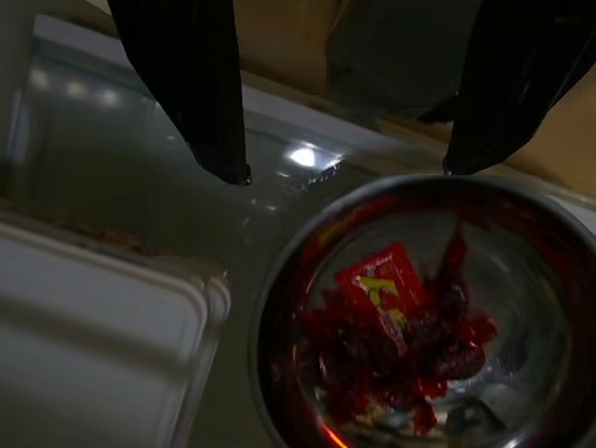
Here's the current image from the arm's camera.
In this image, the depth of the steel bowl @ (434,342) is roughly 35.9 centimetres.
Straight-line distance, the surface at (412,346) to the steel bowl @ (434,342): 1.5 centimetres.
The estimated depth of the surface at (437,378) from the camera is 36.0 centimetres.
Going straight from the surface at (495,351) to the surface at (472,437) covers 6.5 centimetres.
